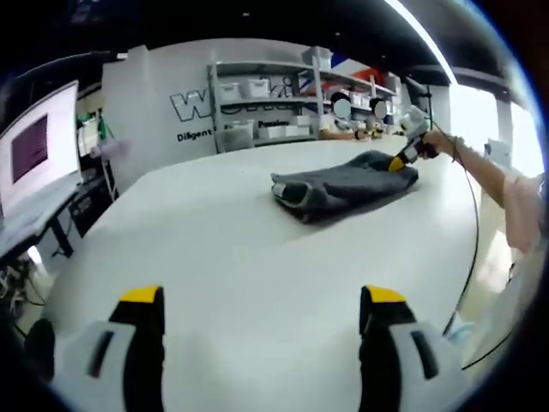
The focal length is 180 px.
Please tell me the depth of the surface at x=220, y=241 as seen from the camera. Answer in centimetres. 24.1 centimetres
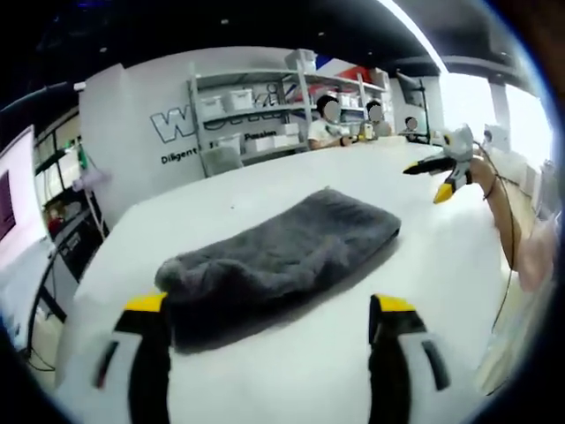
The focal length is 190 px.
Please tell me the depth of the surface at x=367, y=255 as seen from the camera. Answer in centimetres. 21.3 centimetres
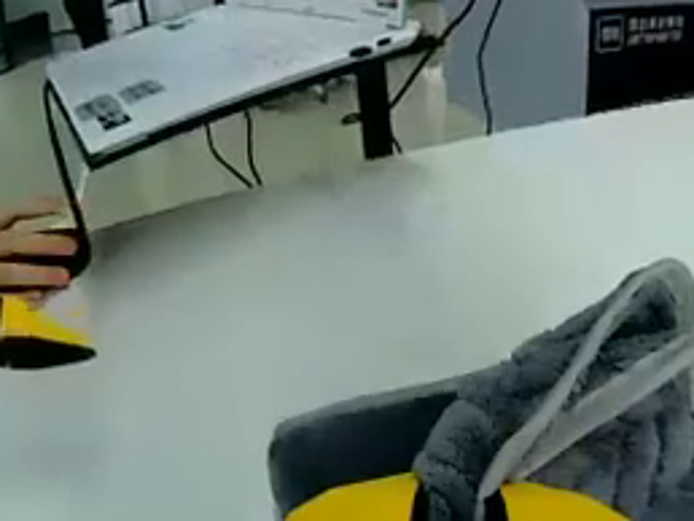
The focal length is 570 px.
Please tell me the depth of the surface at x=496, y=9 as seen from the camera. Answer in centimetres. 201.1 centimetres
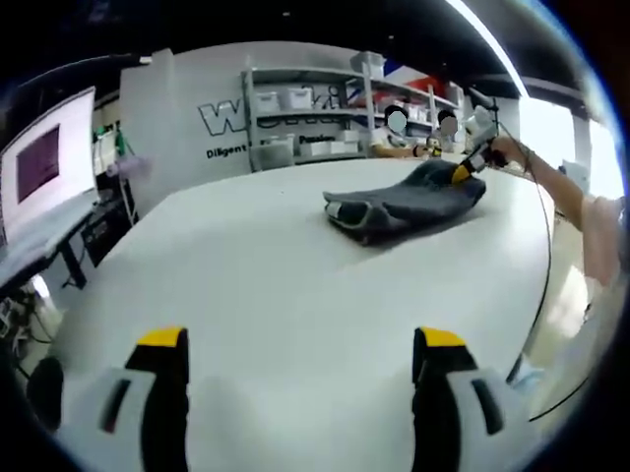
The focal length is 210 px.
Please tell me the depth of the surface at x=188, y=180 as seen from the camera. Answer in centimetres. 220.8 centimetres
